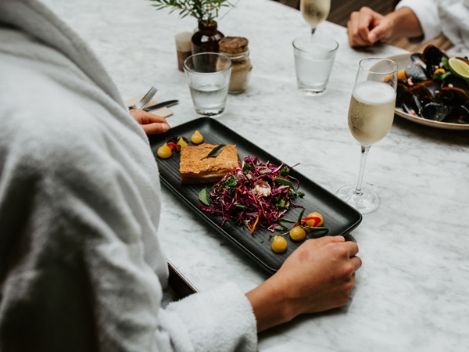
Operator: How long is the glass spice jar from one end to the other?
Robot: Approximately 10 cm.
Operator: The black rectangular plate @ [233, 231] — how wide is it in reality?
Robot: Approximately 13 cm.
Operator: The shredded red cabbage or the amber glass bottle, farther from camera?
Robot: The amber glass bottle, it's more distant.
